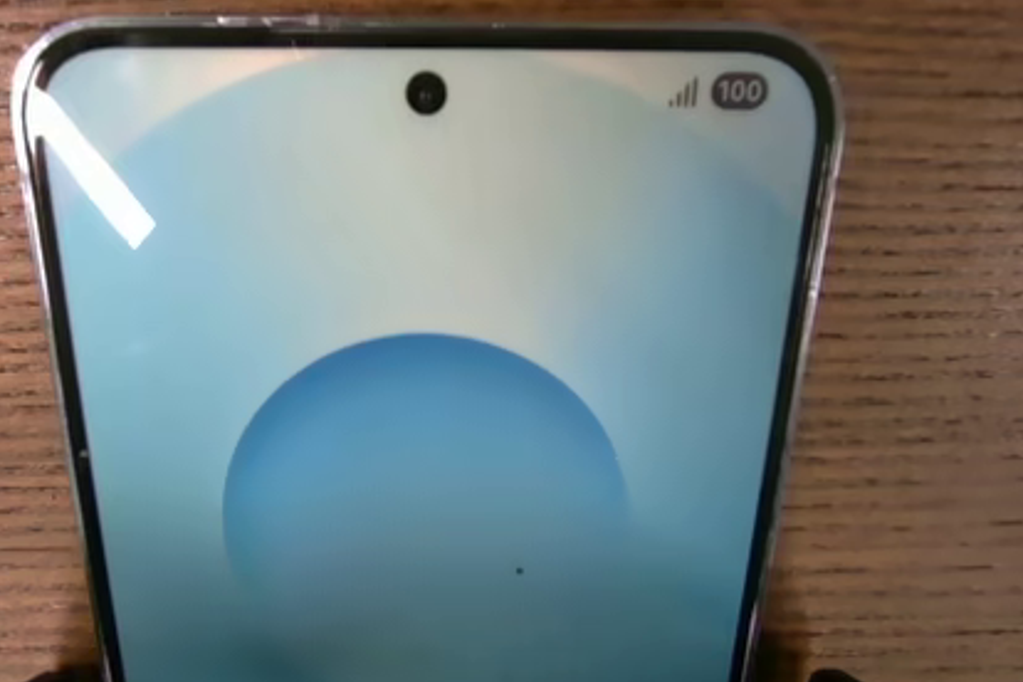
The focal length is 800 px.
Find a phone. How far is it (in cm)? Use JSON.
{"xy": [431, 245], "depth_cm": 7.5}
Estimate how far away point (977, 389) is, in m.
0.088
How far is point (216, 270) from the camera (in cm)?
7.6
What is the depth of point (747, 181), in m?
0.075
